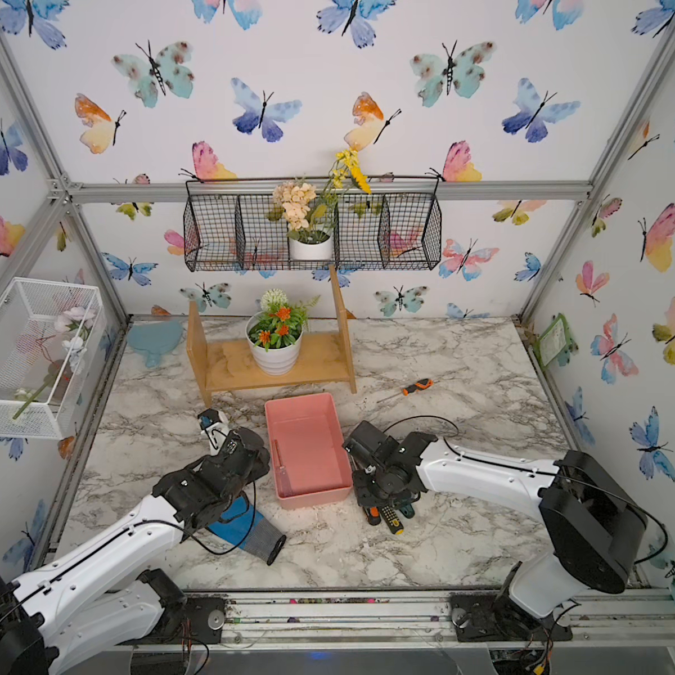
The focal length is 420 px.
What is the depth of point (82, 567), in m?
0.461
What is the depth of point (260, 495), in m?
0.902
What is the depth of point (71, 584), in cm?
44.4
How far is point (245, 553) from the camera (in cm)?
81.8
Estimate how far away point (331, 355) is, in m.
1.053
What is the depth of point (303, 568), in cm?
81.3
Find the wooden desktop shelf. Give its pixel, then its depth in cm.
(223, 364), 103.5 cm
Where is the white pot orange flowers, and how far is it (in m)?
(275, 332), 0.900 m
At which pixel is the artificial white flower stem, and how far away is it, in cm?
(73, 361), 71.0 cm
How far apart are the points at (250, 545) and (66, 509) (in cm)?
41.3
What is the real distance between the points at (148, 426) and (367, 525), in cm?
55.1
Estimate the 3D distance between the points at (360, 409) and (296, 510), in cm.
29.4
